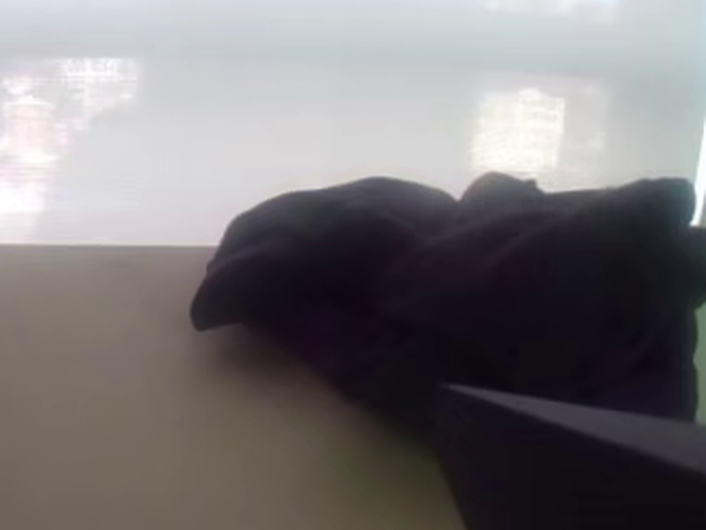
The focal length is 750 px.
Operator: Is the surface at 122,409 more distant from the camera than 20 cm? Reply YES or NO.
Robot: YES
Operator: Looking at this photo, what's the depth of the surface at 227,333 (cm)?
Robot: It's 43.6 cm away.
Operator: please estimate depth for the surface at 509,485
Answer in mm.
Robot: 91 mm, roughly.
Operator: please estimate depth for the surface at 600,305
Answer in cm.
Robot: Around 31.7 cm.
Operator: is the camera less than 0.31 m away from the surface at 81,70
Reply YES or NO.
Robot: NO
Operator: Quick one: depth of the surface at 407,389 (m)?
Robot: That's 0.310 m.
